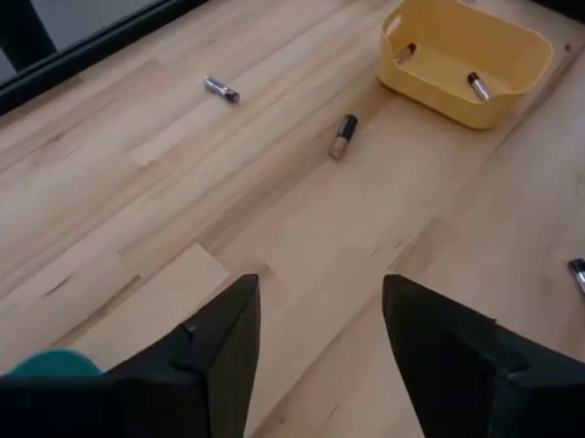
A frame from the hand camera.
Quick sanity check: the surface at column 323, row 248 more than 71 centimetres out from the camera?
No

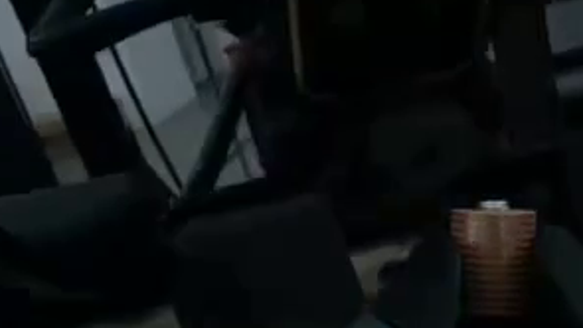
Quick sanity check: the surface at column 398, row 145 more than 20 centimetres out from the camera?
No

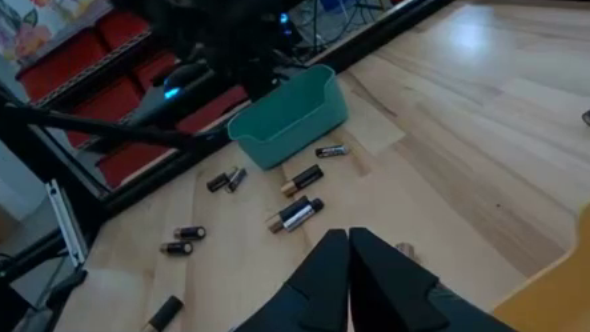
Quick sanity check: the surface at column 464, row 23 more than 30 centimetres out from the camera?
Yes

